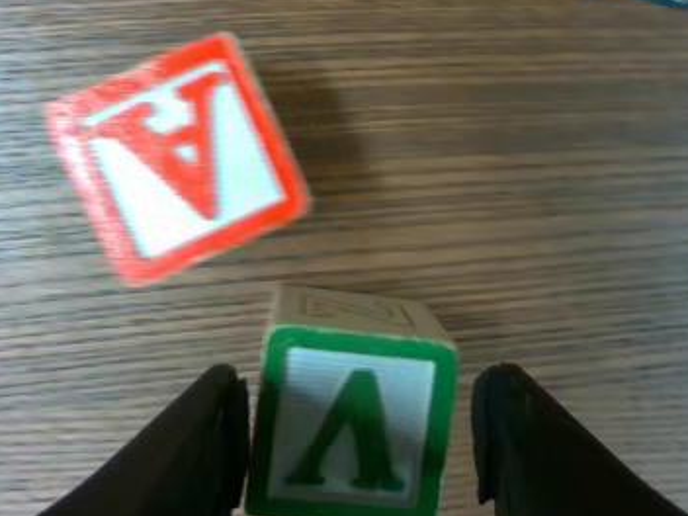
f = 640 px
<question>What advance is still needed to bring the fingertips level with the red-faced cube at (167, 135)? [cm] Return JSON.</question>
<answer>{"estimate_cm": 1.5}</answer>
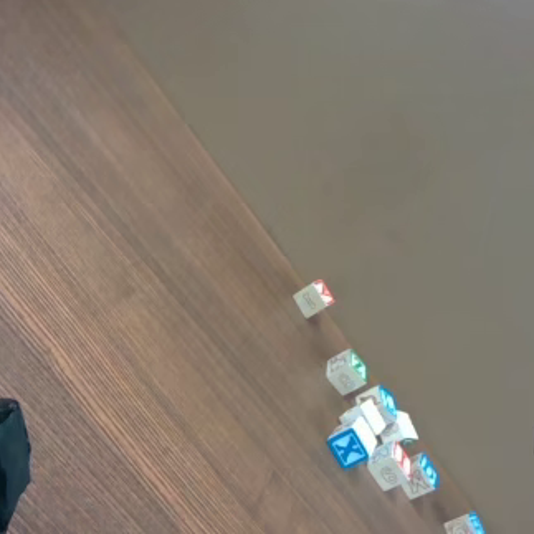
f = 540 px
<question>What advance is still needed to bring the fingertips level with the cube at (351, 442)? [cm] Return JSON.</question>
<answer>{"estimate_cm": 27.0}</answer>
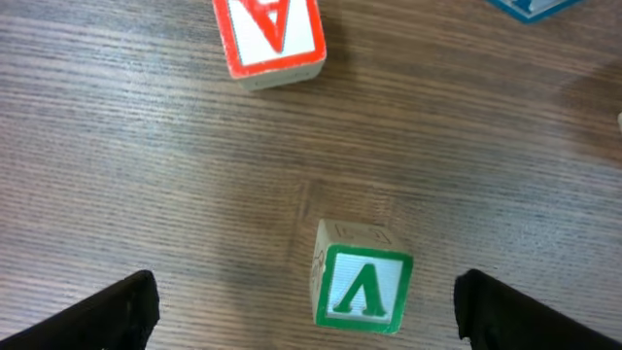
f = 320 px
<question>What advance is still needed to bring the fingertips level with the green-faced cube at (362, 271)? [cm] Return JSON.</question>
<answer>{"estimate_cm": 0.7}</answer>
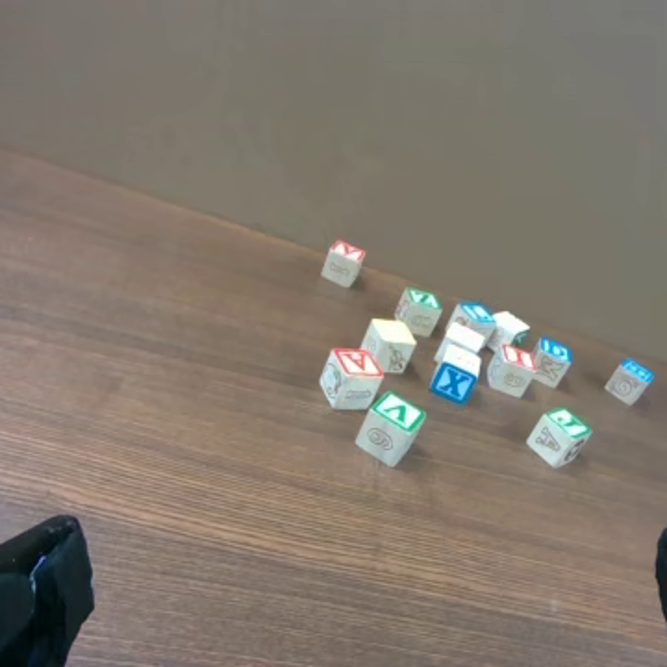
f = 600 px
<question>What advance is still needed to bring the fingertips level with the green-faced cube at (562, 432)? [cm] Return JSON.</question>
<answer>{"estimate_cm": 29.4}</answer>
